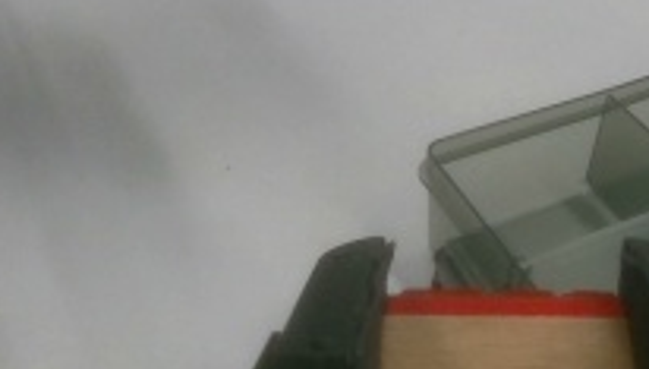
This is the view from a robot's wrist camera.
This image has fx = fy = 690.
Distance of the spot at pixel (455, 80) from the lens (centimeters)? 28.8 cm from the camera.
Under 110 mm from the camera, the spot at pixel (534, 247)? No
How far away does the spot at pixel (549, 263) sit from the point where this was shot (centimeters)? Roughly 16.0 cm from the viewpoint.
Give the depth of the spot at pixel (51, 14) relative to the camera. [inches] 13.5 in from the camera.
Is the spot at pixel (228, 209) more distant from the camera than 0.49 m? No
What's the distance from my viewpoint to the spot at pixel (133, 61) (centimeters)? Estimated at 31.1 cm.
